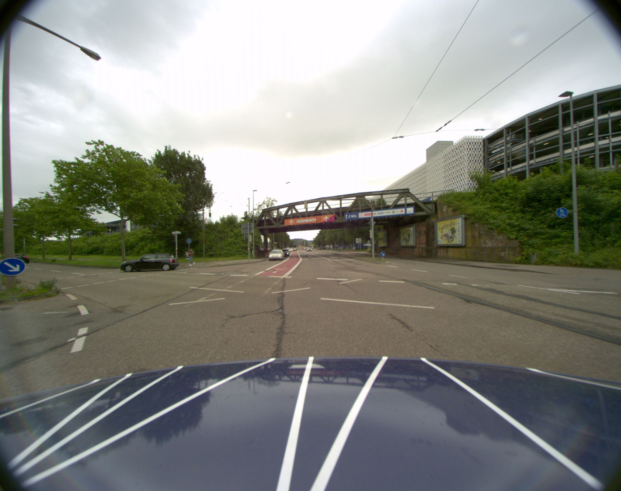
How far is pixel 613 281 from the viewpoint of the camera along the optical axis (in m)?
9.34

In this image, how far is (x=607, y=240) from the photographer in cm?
1210

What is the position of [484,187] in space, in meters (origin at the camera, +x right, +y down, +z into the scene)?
(17.30, -6.03, 21.86)

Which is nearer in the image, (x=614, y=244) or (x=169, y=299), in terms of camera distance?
(x=169, y=299)

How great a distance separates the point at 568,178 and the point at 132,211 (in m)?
38.2

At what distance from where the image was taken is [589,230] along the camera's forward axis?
13705 mm

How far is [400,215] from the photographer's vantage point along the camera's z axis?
26926 millimetres

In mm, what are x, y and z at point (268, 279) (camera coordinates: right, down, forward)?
(-2340, 1701, 11789)

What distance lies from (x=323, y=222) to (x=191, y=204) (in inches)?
781

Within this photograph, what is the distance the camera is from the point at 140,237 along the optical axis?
158 feet

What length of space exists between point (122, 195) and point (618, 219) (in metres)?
38.2

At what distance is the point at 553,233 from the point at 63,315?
2551cm

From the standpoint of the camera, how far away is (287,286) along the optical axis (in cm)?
935

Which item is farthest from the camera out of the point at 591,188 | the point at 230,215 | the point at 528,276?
the point at 230,215

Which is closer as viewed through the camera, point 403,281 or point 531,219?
point 403,281

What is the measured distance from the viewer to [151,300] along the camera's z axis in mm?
7543

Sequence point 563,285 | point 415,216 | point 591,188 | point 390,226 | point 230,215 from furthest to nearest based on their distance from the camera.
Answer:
point 230,215, point 390,226, point 415,216, point 591,188, point 563,285

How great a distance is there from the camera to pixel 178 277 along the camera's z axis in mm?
14158

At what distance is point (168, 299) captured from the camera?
25.2ft

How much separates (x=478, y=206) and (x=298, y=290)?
68.2 feet

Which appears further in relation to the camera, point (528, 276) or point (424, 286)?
point (528, 276)

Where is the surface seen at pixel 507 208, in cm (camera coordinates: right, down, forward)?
(1674, -339, 1862)

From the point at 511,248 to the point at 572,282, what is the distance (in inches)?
287
